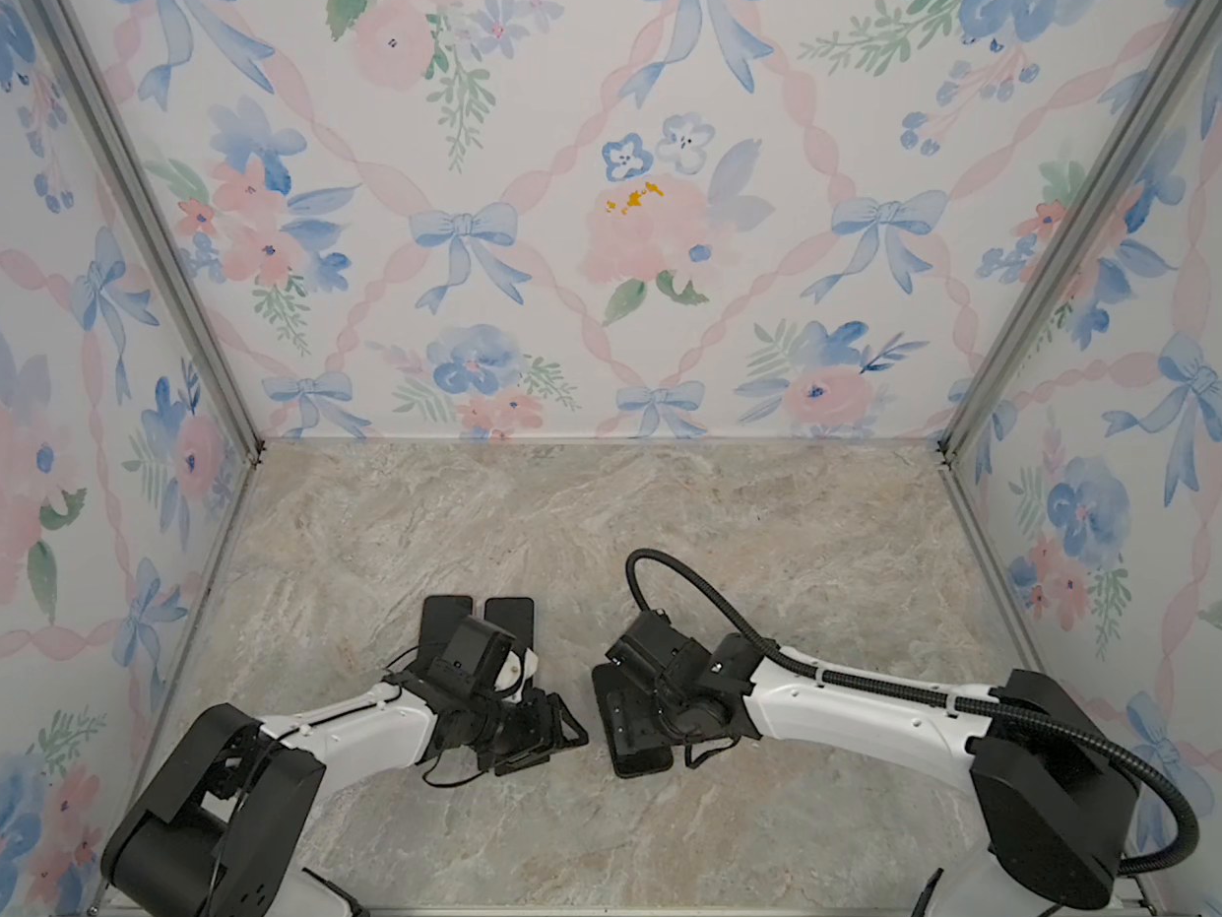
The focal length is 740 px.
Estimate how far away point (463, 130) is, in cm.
88.9
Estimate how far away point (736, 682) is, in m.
0.609
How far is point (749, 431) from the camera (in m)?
1.266
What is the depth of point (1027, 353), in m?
1.085
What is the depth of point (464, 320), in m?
1.088
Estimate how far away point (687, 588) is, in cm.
105.7
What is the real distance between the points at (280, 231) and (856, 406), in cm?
91.9
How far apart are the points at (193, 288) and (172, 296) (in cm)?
3.4
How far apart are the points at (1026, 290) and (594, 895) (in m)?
0.988
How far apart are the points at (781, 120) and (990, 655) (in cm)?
74.1
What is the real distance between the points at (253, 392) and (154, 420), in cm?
20.7
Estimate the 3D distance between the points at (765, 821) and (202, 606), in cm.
83.2
